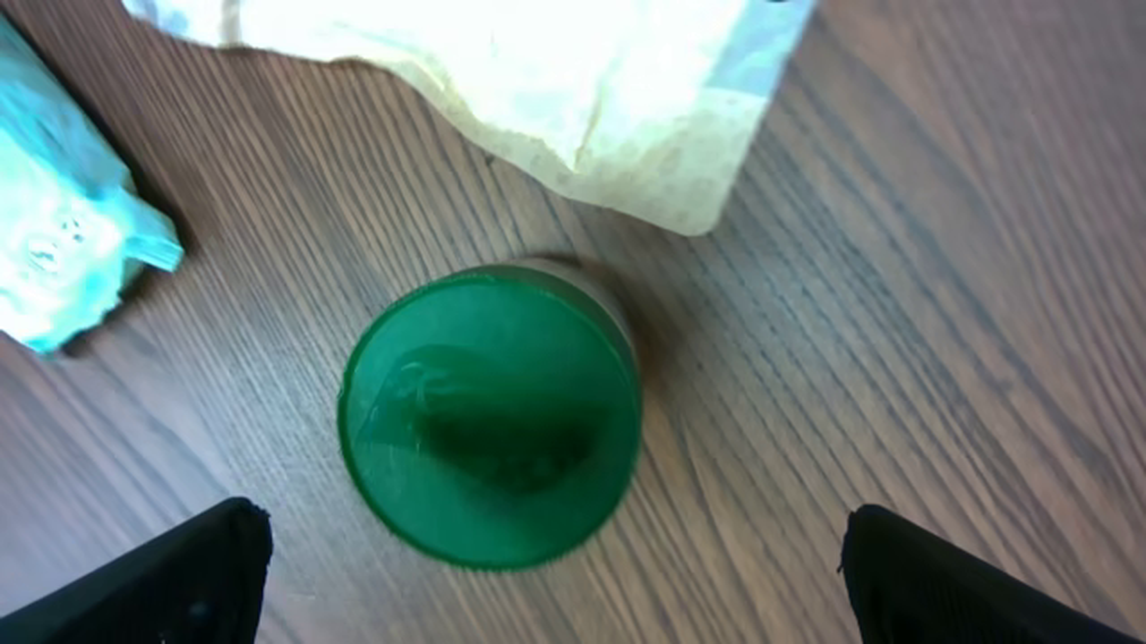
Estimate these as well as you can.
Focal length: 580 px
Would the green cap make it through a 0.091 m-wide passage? yes
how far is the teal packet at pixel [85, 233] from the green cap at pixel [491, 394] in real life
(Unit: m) 0.165 m
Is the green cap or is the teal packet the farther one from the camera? the teal packet
